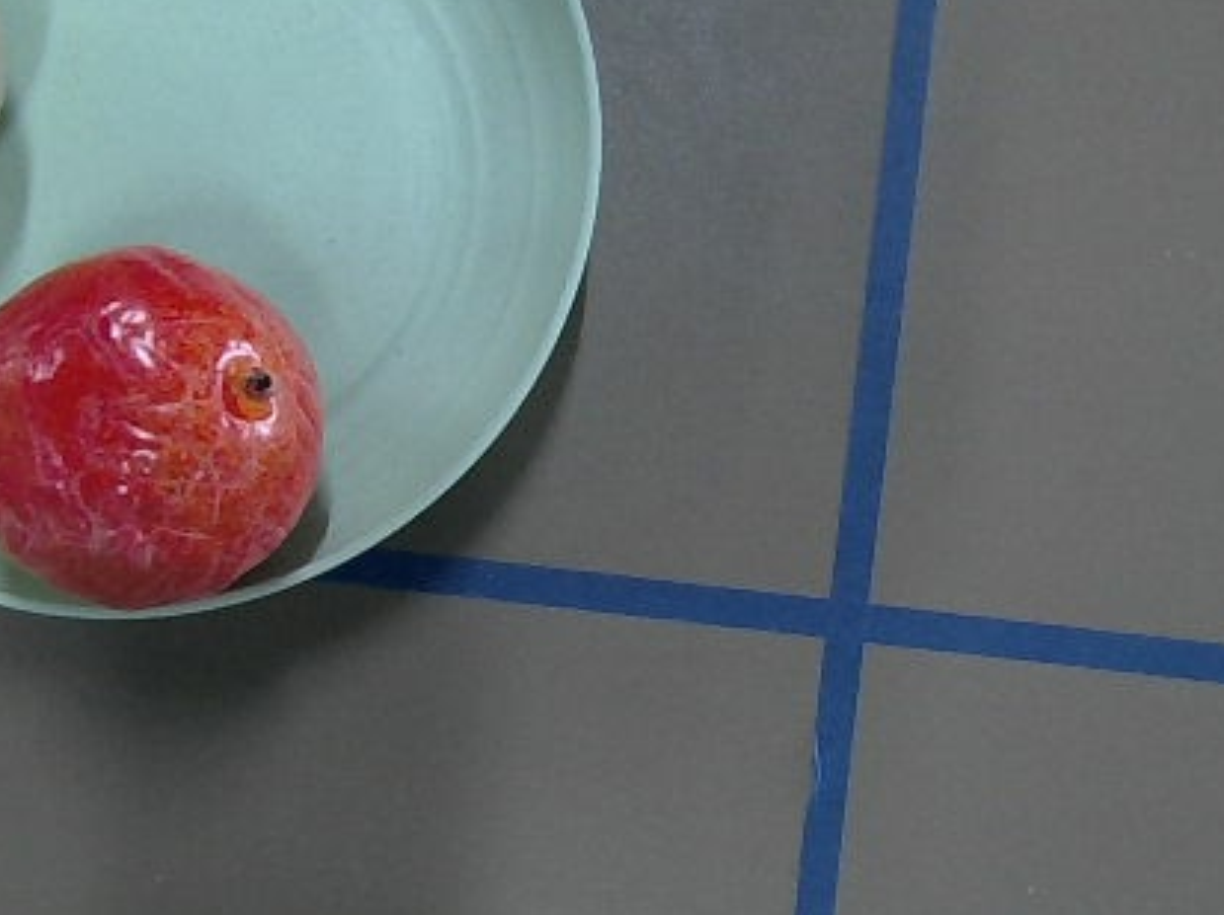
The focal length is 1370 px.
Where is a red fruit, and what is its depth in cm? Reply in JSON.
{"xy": [134, 427], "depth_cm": 28.1}
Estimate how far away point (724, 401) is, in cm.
35.9
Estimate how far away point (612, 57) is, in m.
0.361
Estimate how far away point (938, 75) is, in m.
0.362
